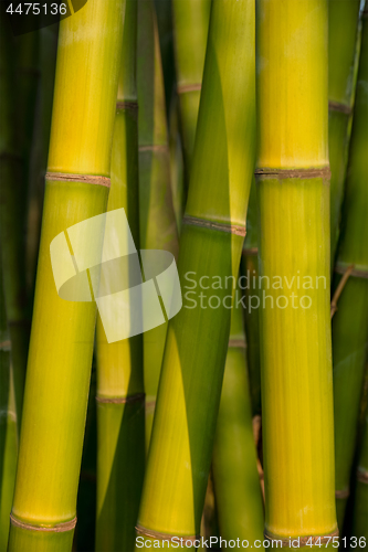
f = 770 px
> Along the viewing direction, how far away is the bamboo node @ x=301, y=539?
The bamboo node @ x=301, y=539 sits about 80.7 cm away.
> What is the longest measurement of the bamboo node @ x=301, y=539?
Best guess, 7.5 cm.
